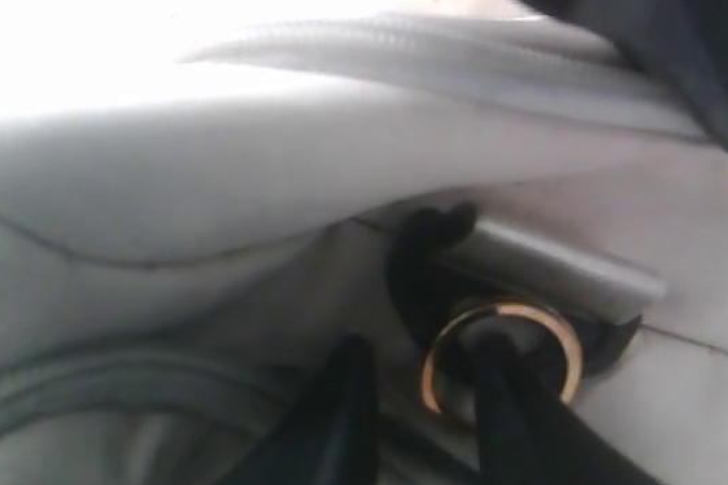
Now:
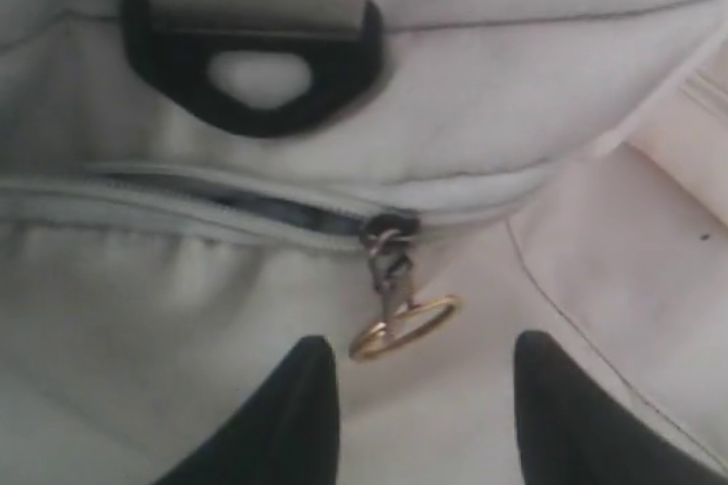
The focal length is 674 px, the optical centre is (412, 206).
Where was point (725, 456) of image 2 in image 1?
out of view
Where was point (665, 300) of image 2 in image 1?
out of view
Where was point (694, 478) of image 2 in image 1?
on the gripper
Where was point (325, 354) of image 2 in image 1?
on the gripper
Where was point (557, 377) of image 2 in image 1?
on the gripper
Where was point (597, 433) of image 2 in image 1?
on the gripper
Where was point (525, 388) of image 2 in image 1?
on the gripper
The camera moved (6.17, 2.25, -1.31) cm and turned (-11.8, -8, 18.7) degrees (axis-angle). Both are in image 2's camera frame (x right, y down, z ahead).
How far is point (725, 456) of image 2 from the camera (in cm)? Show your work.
In image 1: out of view, so can't triangulate
Estimated depth ≈ 23.5 cm
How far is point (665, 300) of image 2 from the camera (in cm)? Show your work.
In image 1: out of view, so can't triangulate
Estimated depth ≈ 25.1 cm
